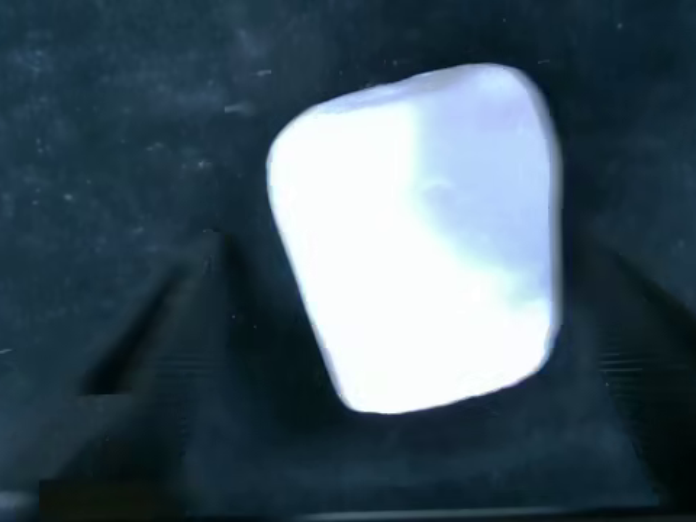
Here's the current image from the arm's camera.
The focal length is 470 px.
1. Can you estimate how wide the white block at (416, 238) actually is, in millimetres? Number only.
63
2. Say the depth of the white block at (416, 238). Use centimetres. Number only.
10.3
